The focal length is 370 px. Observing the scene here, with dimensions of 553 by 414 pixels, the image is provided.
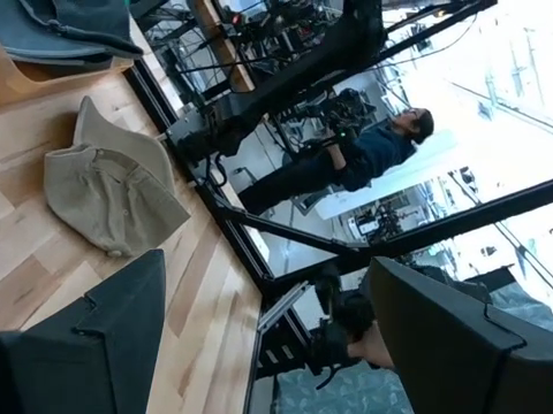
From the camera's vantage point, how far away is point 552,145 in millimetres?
3970

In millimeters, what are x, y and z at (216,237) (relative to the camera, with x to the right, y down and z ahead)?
(-123, 62, 749)

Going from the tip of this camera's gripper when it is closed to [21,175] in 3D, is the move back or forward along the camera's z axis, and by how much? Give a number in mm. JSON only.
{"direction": "forward", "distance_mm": 266}

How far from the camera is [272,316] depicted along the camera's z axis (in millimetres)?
803

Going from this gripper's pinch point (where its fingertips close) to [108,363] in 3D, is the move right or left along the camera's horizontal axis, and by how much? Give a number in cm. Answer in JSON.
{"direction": "left", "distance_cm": 3.1}

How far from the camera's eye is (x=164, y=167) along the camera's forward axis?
0.530 meters

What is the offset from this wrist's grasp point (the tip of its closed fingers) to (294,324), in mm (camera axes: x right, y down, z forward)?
(39, 267, 799)

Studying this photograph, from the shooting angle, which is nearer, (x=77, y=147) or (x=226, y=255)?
(x=77, y=147)

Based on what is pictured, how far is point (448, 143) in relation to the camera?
4784 millimetres

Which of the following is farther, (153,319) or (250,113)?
(250,113)

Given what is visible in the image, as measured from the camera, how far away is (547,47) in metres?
3.870

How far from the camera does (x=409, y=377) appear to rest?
8.8cm

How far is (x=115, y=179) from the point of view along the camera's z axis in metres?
0.500

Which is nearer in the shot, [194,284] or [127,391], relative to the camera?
[127,391]

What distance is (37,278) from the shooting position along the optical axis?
0.347 m

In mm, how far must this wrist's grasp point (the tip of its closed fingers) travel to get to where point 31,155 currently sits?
407

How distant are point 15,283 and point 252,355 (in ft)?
1.554

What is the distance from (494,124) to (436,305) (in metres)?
5.186

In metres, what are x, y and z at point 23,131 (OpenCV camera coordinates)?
(-0.283, -0.085, 0.399)

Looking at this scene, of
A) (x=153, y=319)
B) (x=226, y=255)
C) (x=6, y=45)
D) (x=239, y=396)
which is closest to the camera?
(x=153, y=319)

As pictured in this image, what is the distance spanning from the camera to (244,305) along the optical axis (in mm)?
757

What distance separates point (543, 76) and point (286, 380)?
156.70 inches

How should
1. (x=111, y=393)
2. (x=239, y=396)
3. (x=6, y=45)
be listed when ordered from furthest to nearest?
1. (x=239, y=396)
2. (x=6, y=45)
3. (x=111, y=393)

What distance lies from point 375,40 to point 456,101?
493.3 centimetres

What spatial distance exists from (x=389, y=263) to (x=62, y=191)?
40.3 centimetres

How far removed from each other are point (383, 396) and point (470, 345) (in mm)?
2714

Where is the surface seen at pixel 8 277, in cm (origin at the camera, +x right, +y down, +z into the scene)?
(-24.3, 6.4, 32.1)
